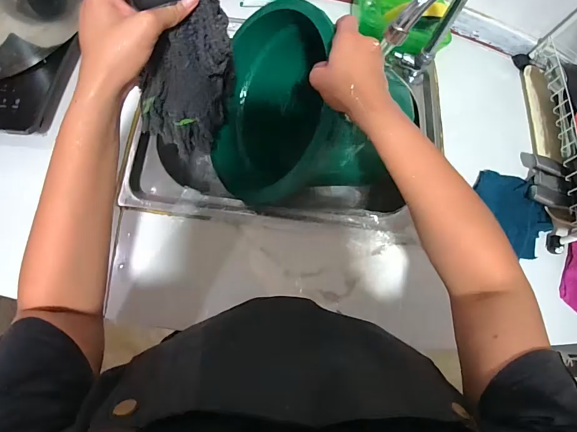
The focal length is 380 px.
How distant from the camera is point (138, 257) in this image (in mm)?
454

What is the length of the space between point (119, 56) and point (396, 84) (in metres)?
0.430

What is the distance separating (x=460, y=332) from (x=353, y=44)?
29.0 centimetres

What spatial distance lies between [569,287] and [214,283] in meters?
0.585

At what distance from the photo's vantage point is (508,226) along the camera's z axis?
531mm

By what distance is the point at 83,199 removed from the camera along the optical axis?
25.9 cm

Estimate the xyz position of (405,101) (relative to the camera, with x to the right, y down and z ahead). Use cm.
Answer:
(17.6, -17.3, 54.1)

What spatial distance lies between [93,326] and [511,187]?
0.603 metres

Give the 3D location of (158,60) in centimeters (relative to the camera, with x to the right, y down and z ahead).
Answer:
(-11.4, -13.8, 30.4)

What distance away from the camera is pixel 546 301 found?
0.520m

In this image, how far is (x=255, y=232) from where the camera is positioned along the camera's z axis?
487 millimetres

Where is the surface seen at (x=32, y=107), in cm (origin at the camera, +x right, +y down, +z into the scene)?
(-35.6, -15.4, 43.0)

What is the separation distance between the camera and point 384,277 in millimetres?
494

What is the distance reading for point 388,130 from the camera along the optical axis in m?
0.331

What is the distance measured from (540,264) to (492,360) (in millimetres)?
391

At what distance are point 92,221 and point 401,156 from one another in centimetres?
26.8

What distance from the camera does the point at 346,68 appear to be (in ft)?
1.114

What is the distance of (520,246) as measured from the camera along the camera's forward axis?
0.530 metres
